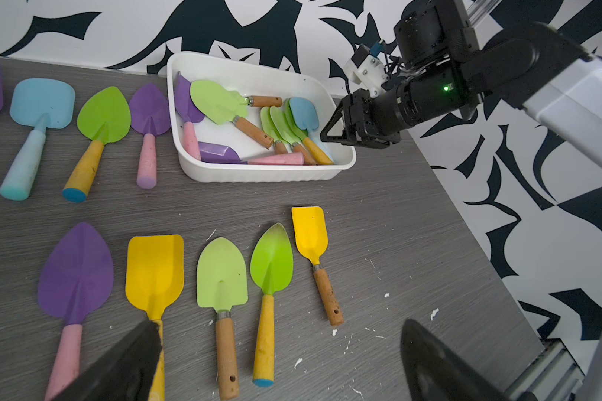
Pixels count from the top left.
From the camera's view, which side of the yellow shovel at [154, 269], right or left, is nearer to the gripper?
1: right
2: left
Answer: 1
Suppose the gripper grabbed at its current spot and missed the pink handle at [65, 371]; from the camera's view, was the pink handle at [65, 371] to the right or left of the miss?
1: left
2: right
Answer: 1
